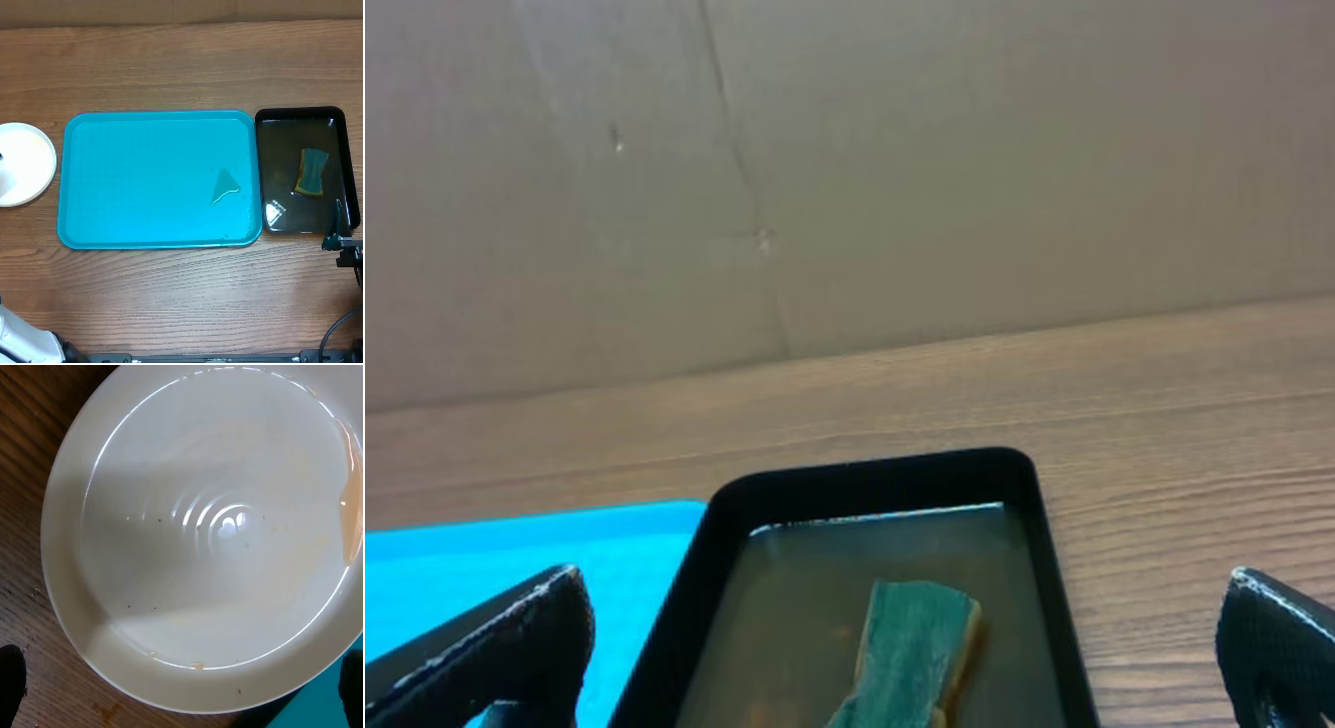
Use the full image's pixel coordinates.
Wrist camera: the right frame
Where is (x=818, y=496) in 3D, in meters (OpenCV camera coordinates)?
(-0.018, 0.080, 0.400)

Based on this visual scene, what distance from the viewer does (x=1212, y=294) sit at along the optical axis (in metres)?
0.589

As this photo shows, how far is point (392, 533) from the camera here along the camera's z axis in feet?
1.576

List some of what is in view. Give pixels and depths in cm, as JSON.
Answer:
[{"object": "green oblong sponge", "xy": [906, 638], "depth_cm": 28.4}]

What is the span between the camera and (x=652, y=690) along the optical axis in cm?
29.7

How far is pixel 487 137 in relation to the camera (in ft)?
1.928

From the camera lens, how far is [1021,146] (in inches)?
21.54

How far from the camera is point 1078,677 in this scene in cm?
25.1

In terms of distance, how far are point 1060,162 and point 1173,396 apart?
223 millimetres

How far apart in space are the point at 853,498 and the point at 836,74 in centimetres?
34.8

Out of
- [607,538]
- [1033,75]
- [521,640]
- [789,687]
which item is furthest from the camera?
[1033,75]

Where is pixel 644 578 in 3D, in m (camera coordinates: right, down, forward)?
(-0.120, 0.127, 0.395)

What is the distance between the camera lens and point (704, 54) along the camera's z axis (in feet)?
1.770

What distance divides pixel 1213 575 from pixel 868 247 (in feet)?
1.289

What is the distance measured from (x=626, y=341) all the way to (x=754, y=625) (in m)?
0.400

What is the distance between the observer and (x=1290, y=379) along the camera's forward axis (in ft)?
1.494

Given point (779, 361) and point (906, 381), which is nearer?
point (906, 381)

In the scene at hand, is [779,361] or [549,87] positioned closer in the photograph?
[549,87]
